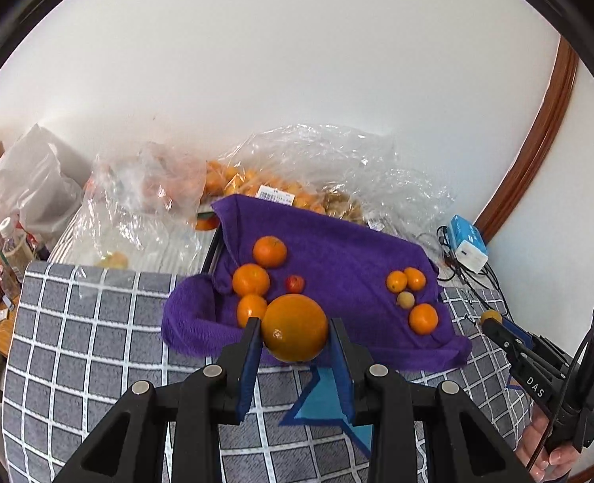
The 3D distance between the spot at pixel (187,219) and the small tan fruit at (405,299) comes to 0.304 m.
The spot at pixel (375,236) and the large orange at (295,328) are 0.305 m apart.
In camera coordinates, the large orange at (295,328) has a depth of 0.104 m.
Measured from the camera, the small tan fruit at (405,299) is 0.308 m away.
